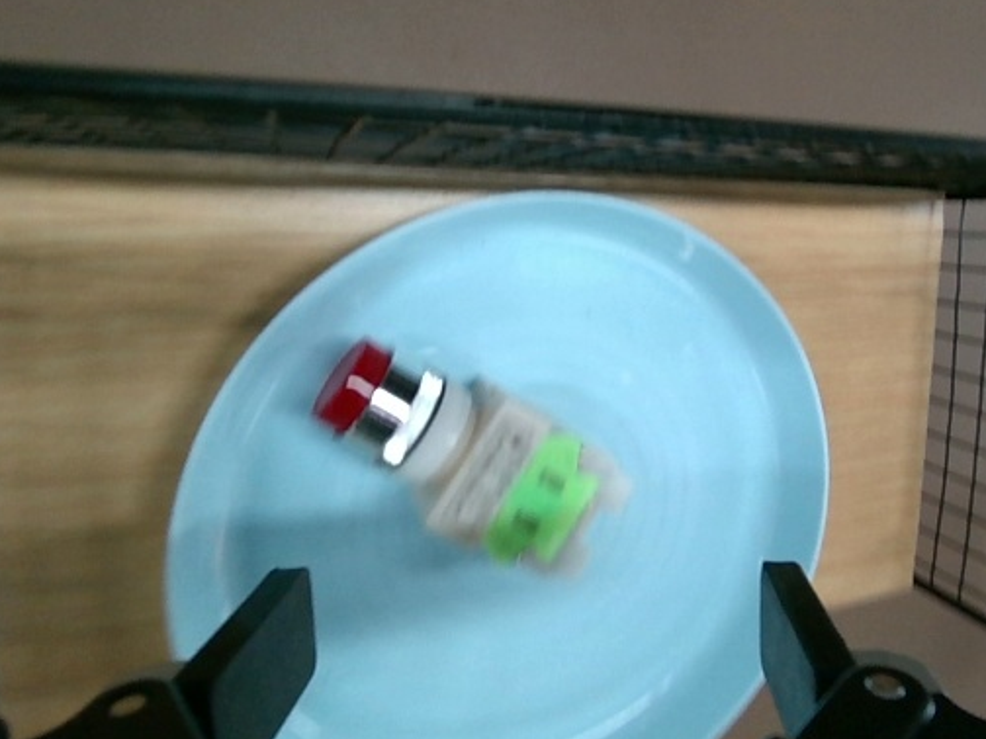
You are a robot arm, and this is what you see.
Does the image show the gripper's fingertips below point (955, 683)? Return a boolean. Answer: false
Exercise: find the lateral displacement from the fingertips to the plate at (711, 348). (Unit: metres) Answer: right by 0.049 metres
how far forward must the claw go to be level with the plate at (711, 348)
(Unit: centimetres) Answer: 8.4 centimetres
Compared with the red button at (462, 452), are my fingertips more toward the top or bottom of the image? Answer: bottom
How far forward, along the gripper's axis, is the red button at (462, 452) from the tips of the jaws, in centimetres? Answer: 3.6 centimetres
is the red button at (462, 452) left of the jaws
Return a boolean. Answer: true
